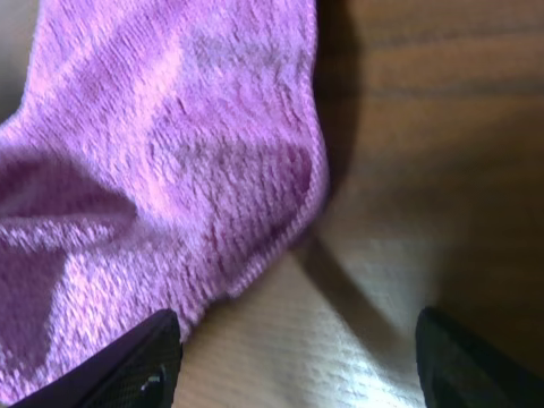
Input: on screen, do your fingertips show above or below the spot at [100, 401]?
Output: In the image, the fingertips are above the spot at [100, 401].
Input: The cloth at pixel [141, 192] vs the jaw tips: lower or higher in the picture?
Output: In the picture, the cloth at pixel [141, 192] appears higher than the jaw tips.
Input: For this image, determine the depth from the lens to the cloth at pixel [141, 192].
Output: It's roughly 15.1cm from the lens.
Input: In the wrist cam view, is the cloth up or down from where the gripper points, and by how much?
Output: Looks like 1.2cm up.
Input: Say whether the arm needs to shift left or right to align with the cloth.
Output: Left for the cloth.
